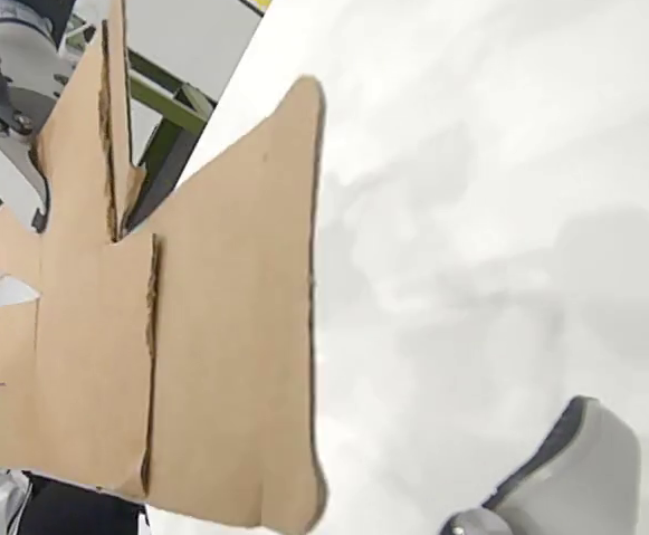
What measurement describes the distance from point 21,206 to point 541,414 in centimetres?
25.6

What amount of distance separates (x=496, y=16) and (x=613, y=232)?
0.177 metres

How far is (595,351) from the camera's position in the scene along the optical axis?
0.841ft

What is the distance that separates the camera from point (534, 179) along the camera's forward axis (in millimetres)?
315

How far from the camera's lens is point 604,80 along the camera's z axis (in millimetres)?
307

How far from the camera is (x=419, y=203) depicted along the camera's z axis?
0.370m

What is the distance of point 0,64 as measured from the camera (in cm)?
24.8

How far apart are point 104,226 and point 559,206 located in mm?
226

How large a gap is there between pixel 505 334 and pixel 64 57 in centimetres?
27.6

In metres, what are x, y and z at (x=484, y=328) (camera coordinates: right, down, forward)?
(0.082, 0.032, 0.302)

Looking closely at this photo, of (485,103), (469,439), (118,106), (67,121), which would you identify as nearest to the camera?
(118,106)

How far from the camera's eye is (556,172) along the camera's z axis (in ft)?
1.011

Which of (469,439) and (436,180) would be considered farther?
(436,180)

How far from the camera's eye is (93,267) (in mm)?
182

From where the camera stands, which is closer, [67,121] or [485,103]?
[67,121]

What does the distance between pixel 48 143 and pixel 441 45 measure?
0.282 metres

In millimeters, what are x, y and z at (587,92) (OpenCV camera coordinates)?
(130, -88, 313)

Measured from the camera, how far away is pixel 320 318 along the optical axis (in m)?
0.402

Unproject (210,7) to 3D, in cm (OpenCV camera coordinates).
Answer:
(-31.3, -70.1, 151.0)

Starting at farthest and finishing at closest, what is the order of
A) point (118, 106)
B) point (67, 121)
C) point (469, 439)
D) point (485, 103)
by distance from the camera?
point (485, 103)
point (469, 439)
point (67, 121)
point (118, 106)

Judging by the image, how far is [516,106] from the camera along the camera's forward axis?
34.3cm

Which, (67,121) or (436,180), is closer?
(67,121)

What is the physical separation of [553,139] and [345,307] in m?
0.154
